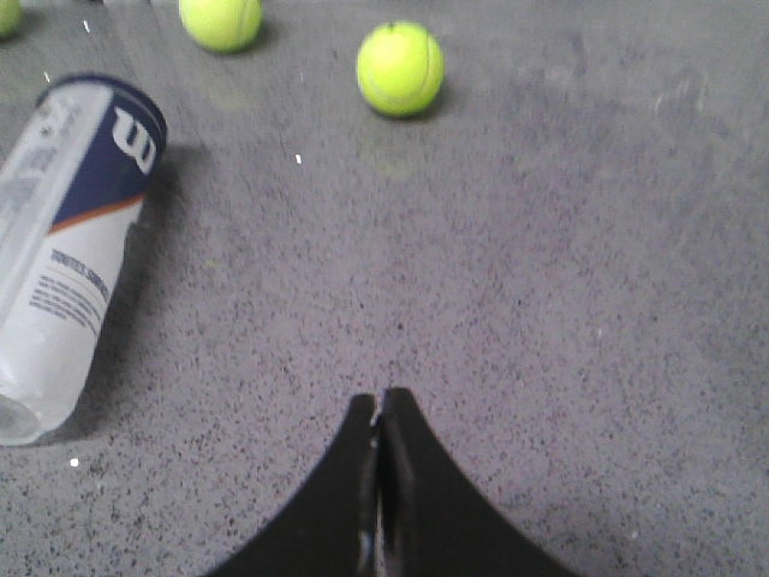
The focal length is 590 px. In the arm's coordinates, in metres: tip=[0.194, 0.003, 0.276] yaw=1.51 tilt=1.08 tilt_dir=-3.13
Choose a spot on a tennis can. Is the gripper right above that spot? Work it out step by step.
Tennis can: pixel (66, 253)
Where the gripper would land: below the image
Offset right in the image ≈ -0.171 m
Offset up in the image ≈ 0.153 m
Image right, in the arm's axes = (cos(yaw), sin(yaw)) = (cos(1.51), sin(1.51)) = (0.061, 0.998)
Image up, in the arm's axes = (-sin(yaw), cos(yaw)) = (-0.998, 0.061)
Move = offset right × image right + offset up × image up = -0.171 × (0.061, 0.998) + 0.153 × (-0.998, 0.061) = (-0.163, -0.161) m
Goal = tip + move = (0.194, 0.003) + (-0.163, -0.161) = (0.031, -0.158) m
Length of the move = √((-0.163)² + (-0.161)²) = 0.229 m
Lined up (within 0.02 m)? 0.229 ≥ 0.02, so no
